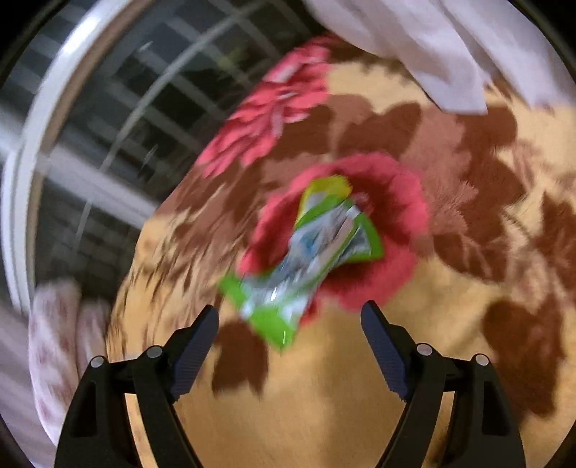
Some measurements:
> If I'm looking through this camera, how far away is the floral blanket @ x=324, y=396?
The depth is 143 millimeters.
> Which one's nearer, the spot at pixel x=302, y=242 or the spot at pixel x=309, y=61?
The spot at pixel x=302, y=242 is nearer.
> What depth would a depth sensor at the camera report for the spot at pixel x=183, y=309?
Approximately 287 millimeters.
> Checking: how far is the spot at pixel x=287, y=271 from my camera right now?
Around 154 millimeters.
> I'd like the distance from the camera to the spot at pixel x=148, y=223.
About 449 millimeters.
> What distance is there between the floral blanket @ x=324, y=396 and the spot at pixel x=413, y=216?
About 158 millimeters apart.
